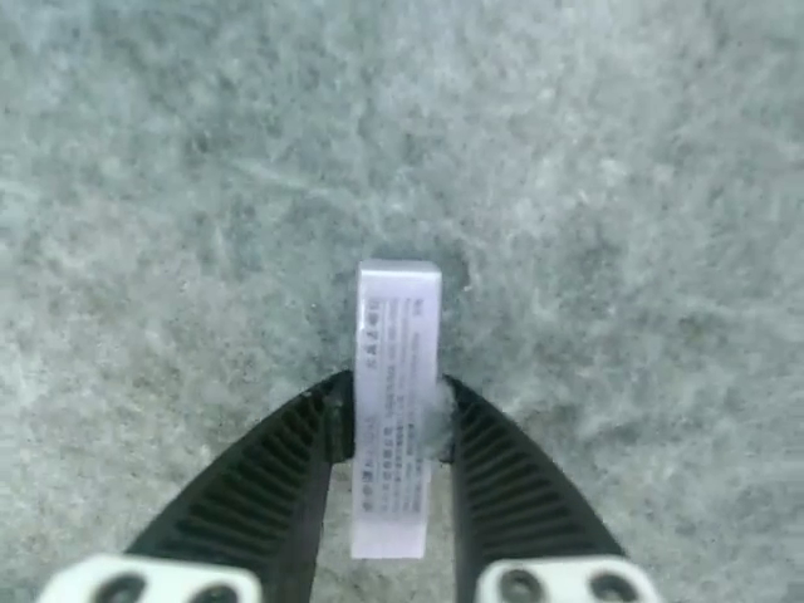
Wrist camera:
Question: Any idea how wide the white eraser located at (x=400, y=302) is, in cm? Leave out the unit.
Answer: 1.5

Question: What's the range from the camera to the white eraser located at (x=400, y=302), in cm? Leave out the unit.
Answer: 10.7

